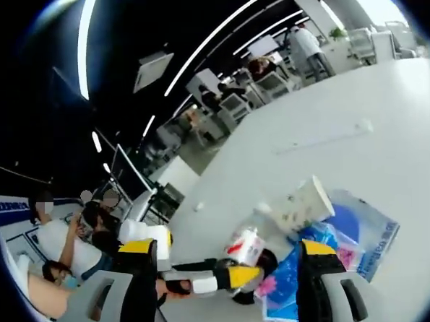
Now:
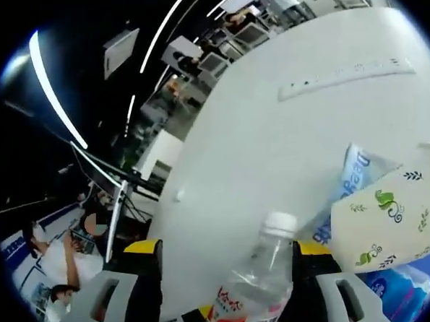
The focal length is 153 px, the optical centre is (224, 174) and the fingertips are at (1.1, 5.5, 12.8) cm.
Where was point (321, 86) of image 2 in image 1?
[307, 145]
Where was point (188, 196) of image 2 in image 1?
[206, 209]
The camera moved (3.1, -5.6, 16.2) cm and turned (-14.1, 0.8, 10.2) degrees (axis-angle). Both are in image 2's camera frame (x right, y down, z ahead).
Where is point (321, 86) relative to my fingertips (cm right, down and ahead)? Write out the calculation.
Match in image 1: (307, 145)
Lens distortion: too large to triangulate
Depth by eye ≈ 18.8 cm
Right of the camera ≈ 16.4 cm
Down from the camera ≈ -14.9 cm
From the fingertips = (right, down, depth) - fingertips = (16.4, -14.9, 18.8) - (1.1, 5.5, 12.8) = (15.3, -20.4, 6.0) cm
If I closed now, would that point be between the fingertips? no
